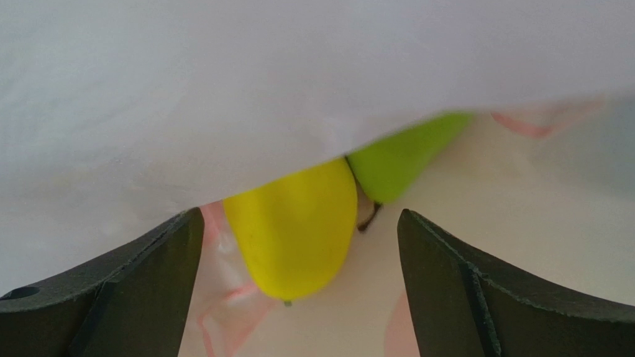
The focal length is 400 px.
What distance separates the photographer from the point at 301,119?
8.78 inches

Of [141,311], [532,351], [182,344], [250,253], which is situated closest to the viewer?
[532,351]

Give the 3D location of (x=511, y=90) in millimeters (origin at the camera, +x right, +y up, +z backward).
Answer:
(103, 47, -216)

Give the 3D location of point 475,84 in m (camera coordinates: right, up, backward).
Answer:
(0.084, 0.050, -0.217)

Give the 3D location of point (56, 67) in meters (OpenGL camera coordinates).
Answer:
(-0.152, 0.065, -0.227)

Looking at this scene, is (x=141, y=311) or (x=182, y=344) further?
(x=182, y=344)

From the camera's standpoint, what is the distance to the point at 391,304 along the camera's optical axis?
0.231 metres

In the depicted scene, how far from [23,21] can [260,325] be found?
225 mm

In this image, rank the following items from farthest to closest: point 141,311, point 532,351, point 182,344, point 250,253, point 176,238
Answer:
point 182,344 > point 250,253 > point 176,238 > point 141,311 > point 532,351

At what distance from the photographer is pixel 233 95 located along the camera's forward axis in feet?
0.735

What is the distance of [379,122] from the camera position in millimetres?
217

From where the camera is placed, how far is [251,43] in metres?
0.221

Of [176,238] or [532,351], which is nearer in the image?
[532,351]

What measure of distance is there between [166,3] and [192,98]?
0.181 ft

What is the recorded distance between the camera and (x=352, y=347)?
23.5 centimetres

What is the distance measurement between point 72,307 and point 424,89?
19.5 cm

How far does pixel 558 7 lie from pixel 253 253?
0.659ft

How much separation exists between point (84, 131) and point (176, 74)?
0.215 feet

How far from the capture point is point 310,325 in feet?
0.770

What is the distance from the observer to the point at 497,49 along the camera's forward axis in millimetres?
215

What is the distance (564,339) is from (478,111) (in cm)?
17.8

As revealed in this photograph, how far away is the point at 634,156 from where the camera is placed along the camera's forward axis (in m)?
0.213
